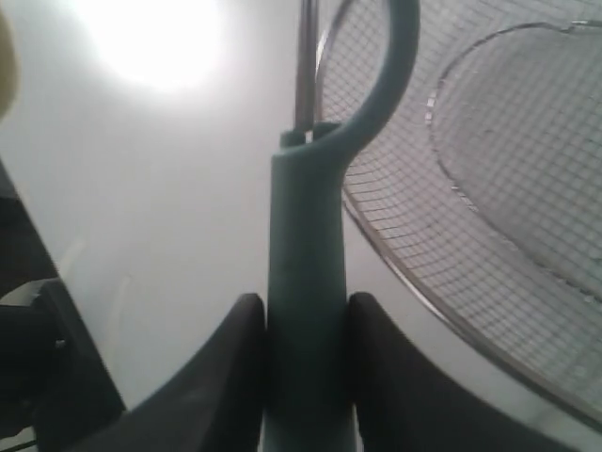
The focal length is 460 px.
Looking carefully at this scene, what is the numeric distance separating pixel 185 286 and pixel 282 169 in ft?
0.965

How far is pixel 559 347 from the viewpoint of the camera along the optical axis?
222 mm

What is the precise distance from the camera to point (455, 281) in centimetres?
25.7

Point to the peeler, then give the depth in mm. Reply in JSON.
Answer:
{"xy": [306, 282], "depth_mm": 103}

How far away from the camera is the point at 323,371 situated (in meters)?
0.100

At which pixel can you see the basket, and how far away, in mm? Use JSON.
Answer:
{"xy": [413, 282], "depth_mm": 202}

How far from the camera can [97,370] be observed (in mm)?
424

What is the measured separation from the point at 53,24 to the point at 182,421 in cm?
74.4

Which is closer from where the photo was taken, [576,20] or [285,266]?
[285,266]

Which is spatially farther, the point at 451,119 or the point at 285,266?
the point at 451,119

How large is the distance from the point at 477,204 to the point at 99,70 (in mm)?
477

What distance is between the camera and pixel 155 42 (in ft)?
1.633

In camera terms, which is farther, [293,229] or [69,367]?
[69,367]

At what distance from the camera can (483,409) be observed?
0.069 m

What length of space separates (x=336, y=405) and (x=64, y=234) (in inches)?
19.35

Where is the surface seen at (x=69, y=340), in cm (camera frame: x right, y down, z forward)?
(-22.0, 12.8, 44.5)

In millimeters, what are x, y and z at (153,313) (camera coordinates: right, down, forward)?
(-125, 91, 395)

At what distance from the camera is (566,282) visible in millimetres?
226

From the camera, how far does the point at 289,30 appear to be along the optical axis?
0.385 metres
